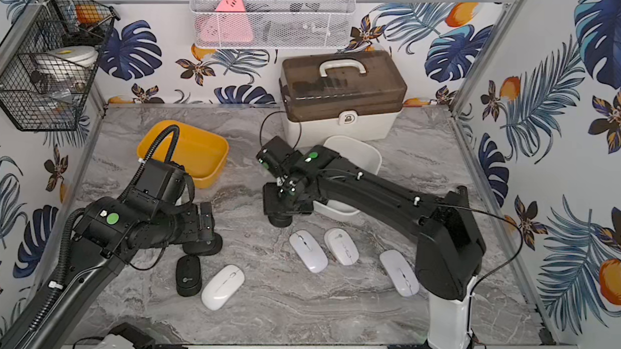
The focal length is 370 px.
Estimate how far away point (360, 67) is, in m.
1.031
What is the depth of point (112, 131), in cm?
117.9
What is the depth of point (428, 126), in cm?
118.0
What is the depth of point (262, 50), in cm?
111.3
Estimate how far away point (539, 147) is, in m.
0.901
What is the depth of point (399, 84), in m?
1.012
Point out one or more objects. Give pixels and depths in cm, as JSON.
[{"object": "white bowl in basket", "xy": [66, 61], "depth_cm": 80.8}, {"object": "black wire basket", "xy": [43, 68], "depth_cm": 81.8}, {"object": "pink triangle object", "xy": [229, 24], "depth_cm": 88.7}]
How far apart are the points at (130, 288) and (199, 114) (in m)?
0.568
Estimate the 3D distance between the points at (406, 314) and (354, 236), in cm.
20.3
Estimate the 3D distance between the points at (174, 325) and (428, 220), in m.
0.599
